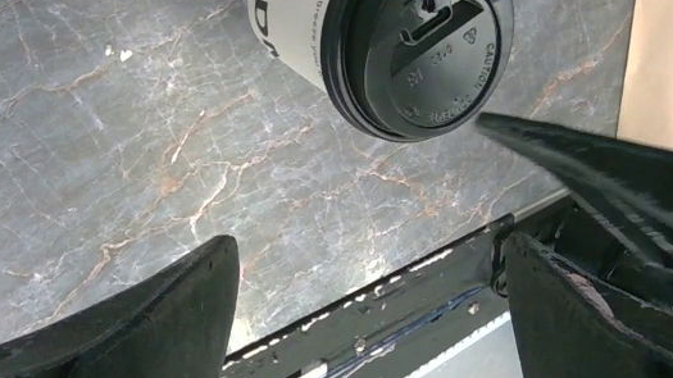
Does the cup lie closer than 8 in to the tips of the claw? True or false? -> True
